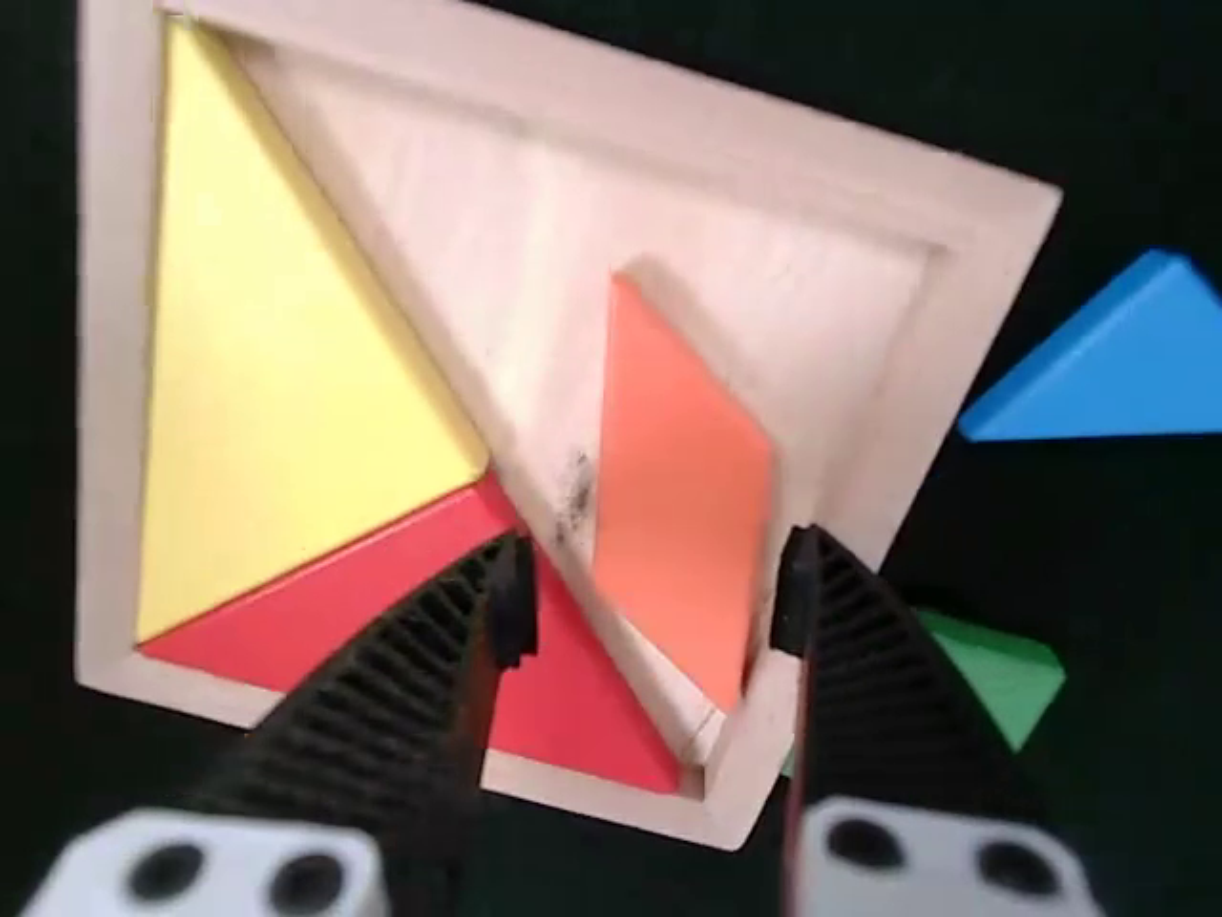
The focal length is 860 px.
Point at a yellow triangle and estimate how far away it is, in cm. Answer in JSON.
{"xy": [289, 402], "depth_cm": 12.5}
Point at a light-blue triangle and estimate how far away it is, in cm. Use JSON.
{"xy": [1108, 365], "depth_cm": 11.4}
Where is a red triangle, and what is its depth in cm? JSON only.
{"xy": [575, 717], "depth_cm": 14.7}
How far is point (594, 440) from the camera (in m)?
0.130
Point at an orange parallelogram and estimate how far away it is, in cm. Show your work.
Location: (678, 497)
Opposite edges: (599, 489), (770, 499)
Apparent size = √((770 − 599)² + (499 − 489)²) = 171 px
Physical size ≈ 2.6 cm
Distance = focal length × physical size / apparent size = 860 × 2.6 / 171 = 13.1 cm
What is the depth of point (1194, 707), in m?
0.148
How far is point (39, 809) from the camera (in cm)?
16.6
